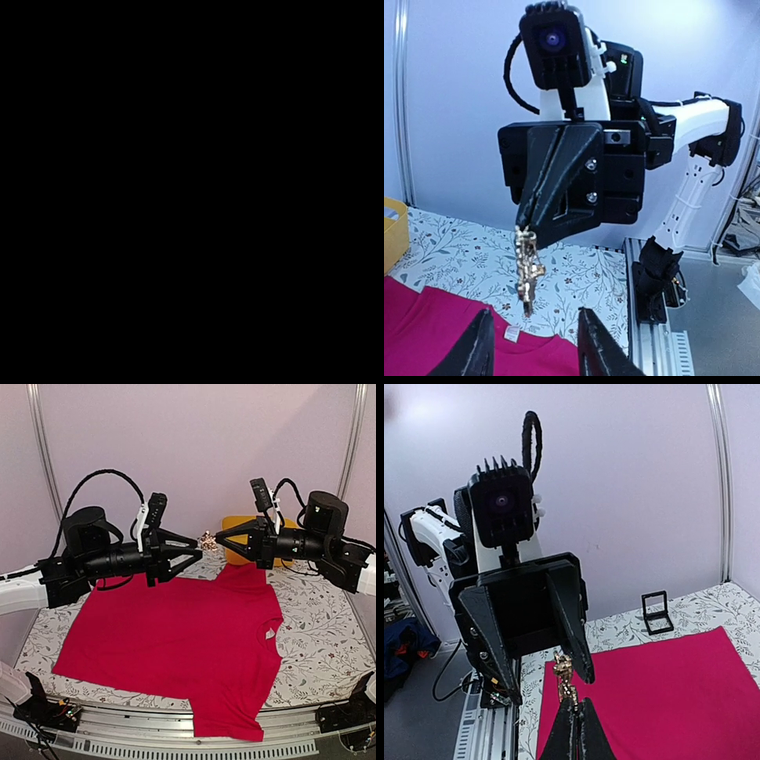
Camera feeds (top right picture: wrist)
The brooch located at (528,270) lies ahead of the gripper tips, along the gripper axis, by 2 centimetres.
